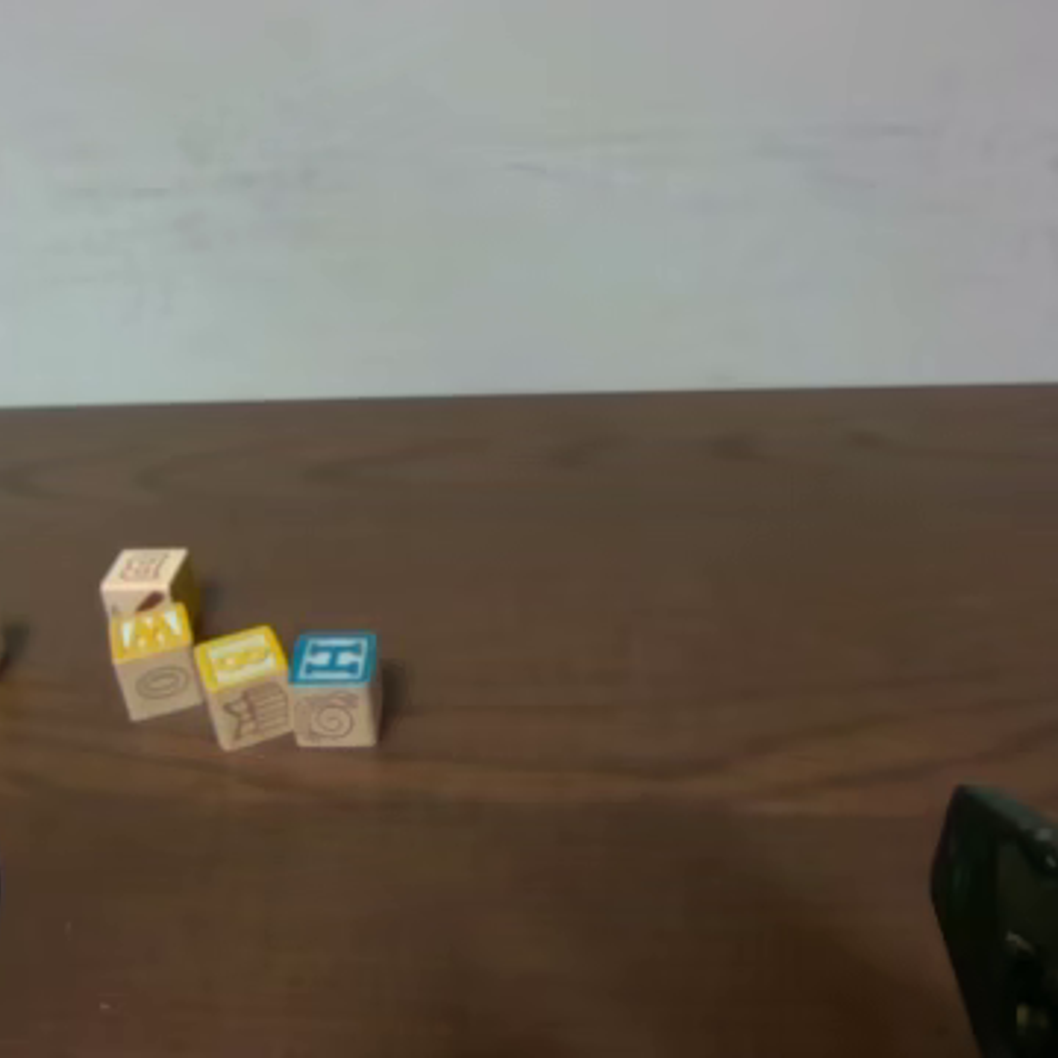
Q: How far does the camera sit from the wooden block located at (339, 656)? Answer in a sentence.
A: The camera depth at the wooden block located at (339, 656) is 13.5 inches.
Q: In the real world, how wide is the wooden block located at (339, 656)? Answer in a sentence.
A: To grasp the wooden block located at (339, 656), the gripper must open about 1.2 inches.
